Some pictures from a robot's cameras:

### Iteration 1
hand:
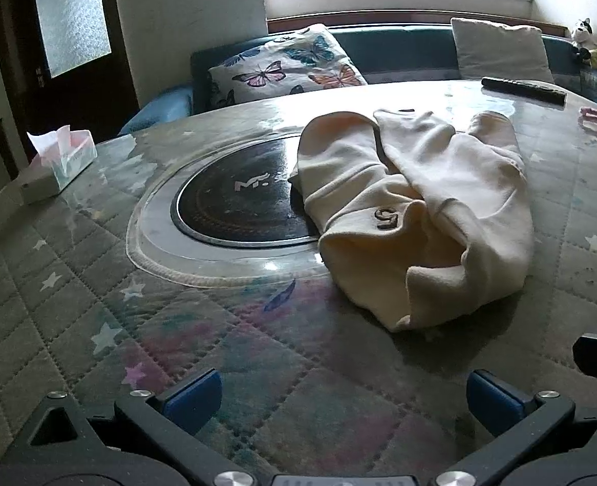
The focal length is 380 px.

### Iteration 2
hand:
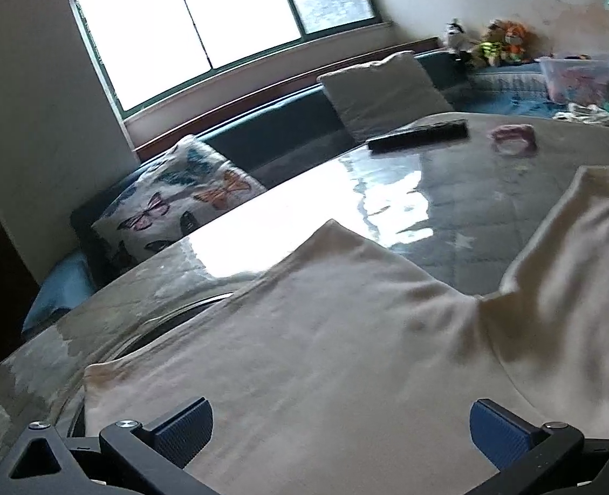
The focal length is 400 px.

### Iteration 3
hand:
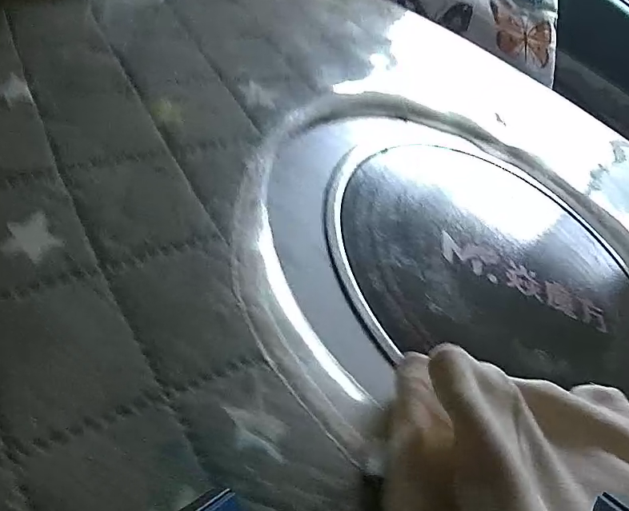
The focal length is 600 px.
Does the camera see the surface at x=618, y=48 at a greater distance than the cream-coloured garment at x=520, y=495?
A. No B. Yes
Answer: B.
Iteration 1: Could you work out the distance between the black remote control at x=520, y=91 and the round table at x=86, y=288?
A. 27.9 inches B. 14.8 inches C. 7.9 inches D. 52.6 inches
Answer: A.
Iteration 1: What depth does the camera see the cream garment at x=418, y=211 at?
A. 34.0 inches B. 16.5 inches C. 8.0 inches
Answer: C.
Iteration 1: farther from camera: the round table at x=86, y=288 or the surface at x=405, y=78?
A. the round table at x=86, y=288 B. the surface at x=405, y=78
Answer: B.
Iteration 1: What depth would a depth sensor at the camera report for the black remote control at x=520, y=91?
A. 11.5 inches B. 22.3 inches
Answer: B.
